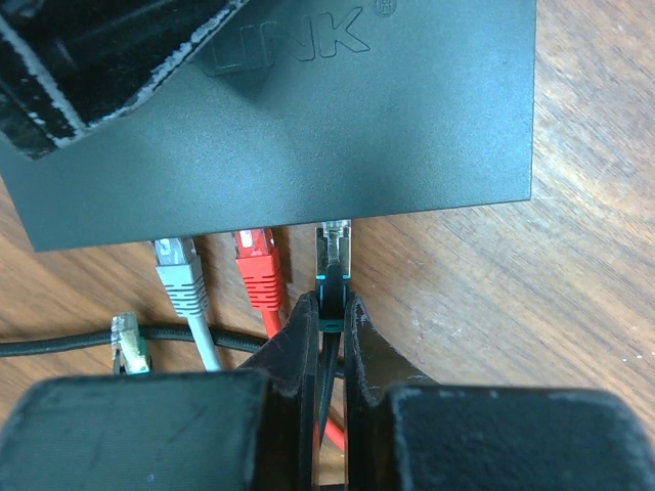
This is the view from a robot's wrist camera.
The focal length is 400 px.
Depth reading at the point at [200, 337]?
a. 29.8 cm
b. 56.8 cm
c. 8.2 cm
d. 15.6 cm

d

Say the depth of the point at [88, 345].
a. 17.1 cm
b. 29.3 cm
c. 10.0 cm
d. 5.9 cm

a

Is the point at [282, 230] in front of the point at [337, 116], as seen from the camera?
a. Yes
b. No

b

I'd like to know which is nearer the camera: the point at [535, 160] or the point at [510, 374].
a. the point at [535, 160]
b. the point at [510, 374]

a

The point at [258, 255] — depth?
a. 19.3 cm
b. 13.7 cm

b

